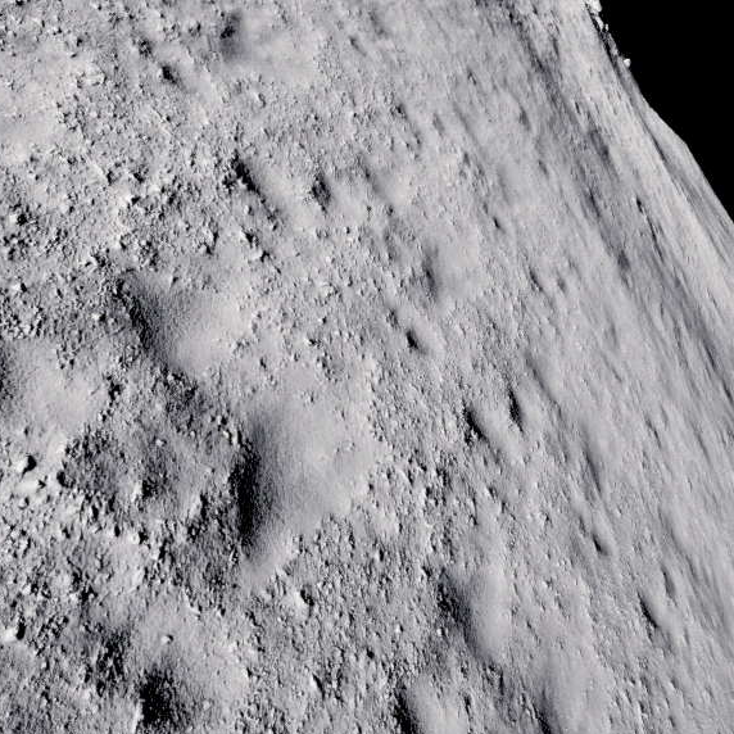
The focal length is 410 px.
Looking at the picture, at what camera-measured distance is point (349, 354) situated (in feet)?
15.2

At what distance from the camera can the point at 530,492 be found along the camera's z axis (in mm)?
5511

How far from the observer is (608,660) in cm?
512

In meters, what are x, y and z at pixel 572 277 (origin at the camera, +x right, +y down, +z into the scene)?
(4.69, -2.02, 9.25)

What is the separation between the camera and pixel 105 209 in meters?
3.68

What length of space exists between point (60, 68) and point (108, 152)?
944mm

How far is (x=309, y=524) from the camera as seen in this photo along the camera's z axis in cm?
360

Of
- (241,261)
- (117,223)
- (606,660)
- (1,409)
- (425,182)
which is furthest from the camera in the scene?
(425,182)

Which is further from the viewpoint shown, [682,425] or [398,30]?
[682,425]

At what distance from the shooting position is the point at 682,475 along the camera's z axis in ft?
28.9

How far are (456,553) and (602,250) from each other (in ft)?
33.4

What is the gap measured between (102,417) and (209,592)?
1478 mm

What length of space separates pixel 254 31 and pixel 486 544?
297 inches

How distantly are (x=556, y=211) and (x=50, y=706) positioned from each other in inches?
461

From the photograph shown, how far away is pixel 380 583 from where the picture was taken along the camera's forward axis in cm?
375

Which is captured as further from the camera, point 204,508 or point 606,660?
point 606,660

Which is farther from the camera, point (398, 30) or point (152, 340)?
point (398, 30)

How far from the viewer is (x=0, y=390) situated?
9.00 ft

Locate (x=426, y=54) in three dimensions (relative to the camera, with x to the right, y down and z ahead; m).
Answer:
(1.32, -6.83, 9.00)

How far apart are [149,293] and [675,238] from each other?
864 inches

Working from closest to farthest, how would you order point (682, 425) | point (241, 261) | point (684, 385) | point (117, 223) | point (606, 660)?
point (117, 223), point (241, 261), point (606, 660), point (682, 425), point (684, 385)

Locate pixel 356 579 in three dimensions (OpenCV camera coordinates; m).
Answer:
(-0.09, 1.88, 3.63)

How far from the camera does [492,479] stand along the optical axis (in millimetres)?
5174
